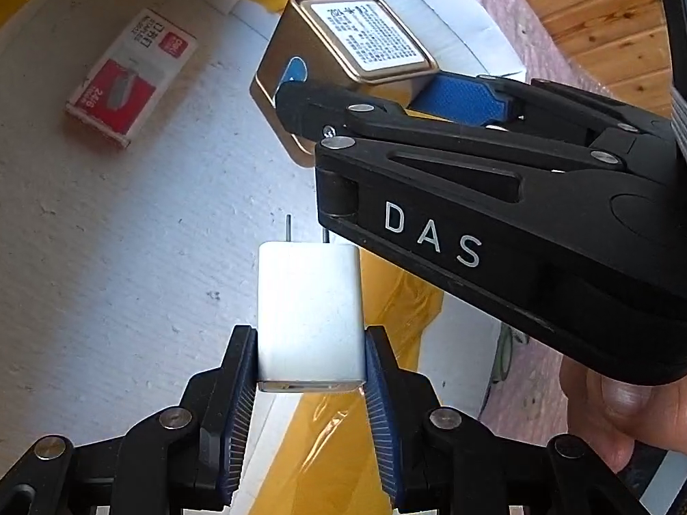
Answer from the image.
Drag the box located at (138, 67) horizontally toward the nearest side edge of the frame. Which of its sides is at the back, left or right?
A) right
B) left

A)

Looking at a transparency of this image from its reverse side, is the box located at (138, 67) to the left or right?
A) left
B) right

B)

